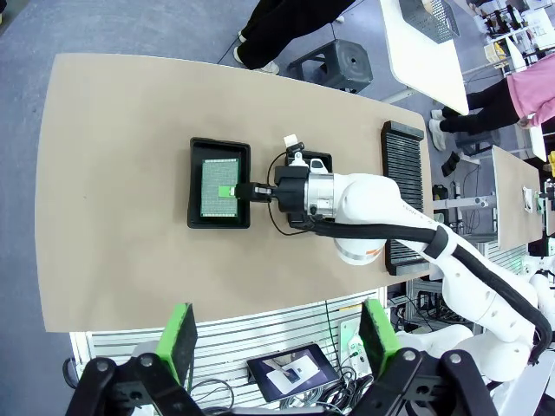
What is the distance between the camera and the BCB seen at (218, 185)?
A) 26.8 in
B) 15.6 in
A
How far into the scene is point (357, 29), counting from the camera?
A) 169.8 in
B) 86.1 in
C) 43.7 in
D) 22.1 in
B
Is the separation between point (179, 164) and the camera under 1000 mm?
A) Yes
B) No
A
